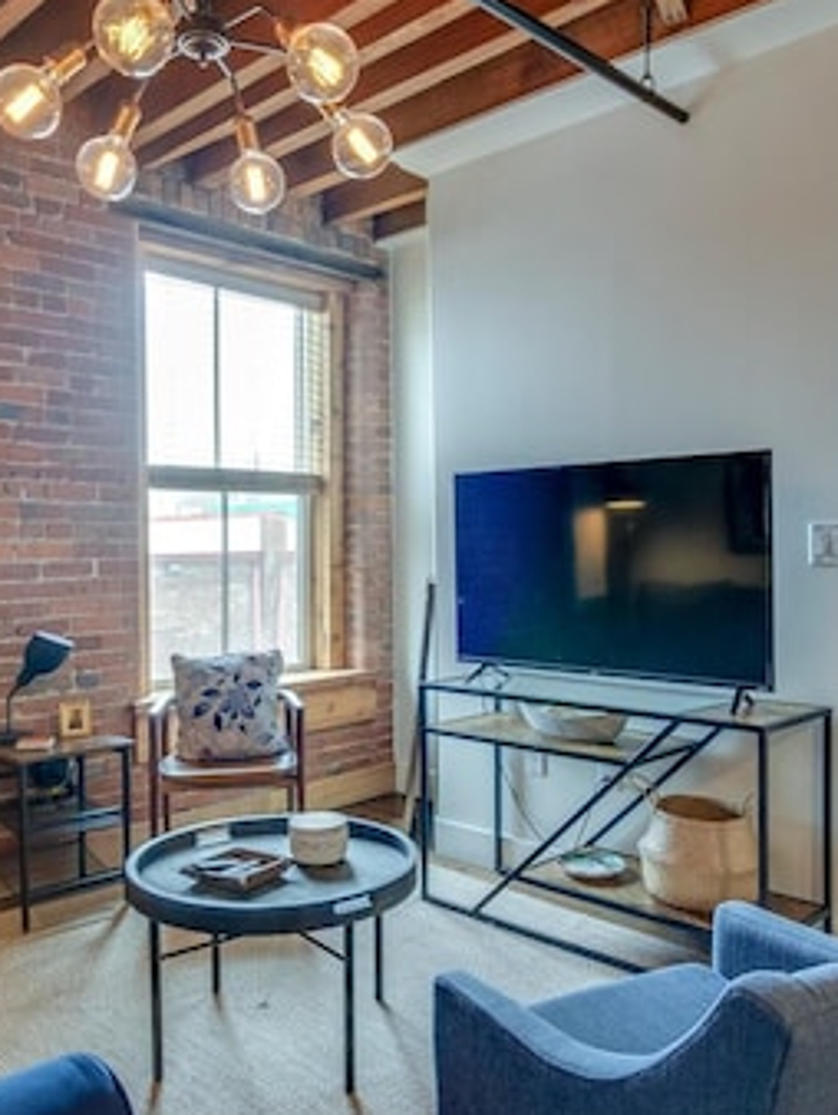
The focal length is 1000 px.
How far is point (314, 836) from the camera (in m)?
2.396
